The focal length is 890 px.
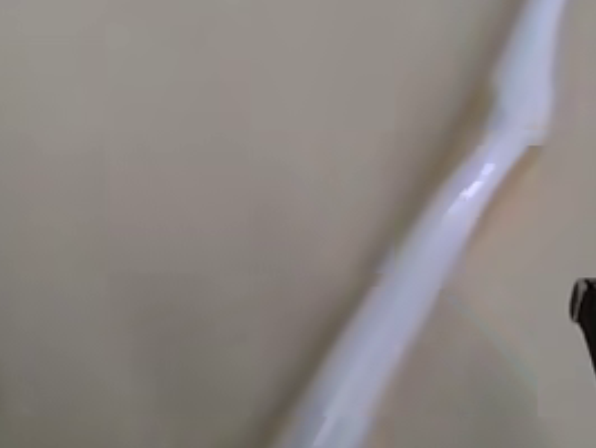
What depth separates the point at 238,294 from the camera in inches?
5.02

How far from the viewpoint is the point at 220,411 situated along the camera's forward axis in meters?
0.119

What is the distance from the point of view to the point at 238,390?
12.0 centimetres

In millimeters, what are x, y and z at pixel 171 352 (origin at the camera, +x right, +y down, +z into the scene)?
(-18, 18, 123)

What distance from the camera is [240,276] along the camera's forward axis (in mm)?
129

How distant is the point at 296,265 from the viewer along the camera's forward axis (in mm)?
130

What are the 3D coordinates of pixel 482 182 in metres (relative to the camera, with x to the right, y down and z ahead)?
(0.026, -0.006, 0.128)

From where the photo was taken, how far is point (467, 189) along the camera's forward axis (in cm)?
12.8

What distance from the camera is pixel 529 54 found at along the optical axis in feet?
0.472

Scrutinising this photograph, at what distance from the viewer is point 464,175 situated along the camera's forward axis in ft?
0.429

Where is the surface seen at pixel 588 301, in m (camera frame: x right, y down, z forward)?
(0.033, 0.009, 0.103)

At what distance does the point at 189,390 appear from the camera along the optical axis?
4.72 inches
